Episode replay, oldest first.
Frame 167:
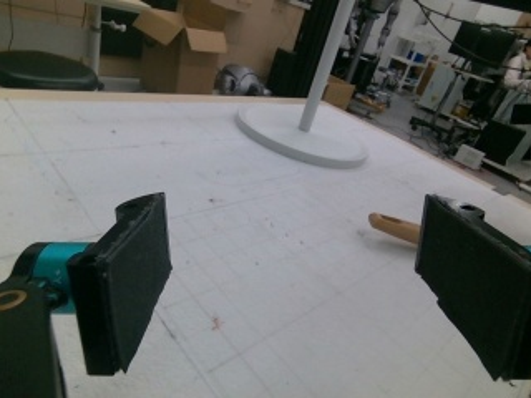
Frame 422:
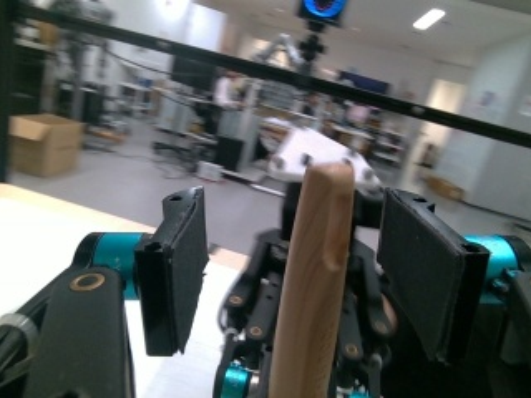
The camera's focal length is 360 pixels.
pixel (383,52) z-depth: 4886 millimeters.
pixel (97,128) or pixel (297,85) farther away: Pixel (97,128).
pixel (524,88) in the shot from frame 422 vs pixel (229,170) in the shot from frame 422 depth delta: 793 millimeters.
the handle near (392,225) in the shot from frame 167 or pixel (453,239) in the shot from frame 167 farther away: The handle near (392,225) in the shot from frame 167.
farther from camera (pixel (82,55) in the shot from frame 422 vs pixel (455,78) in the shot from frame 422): Pixel (455,78) in the shot from frame 422.
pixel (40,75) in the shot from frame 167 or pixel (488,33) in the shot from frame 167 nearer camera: Pixel (40,75) in the shot from frame 167.
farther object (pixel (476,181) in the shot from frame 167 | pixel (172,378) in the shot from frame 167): Pixel (476,181) in the shot from frame 167.
